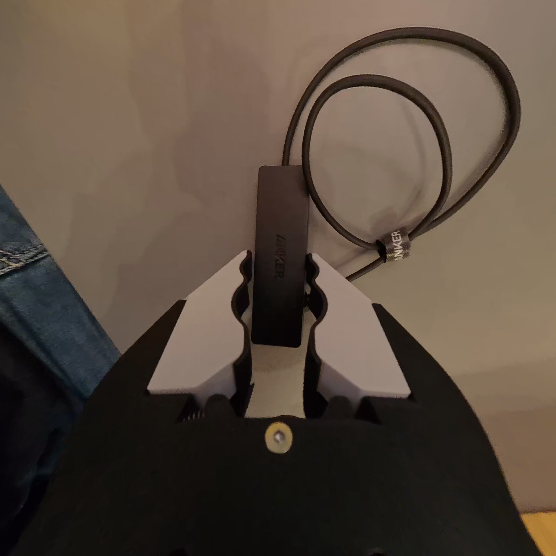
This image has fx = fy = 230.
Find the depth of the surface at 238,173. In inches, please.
6.0
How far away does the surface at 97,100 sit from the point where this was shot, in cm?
15.3
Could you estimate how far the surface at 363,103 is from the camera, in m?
0.133
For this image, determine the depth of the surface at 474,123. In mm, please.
127
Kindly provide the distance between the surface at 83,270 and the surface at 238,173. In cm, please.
14.6
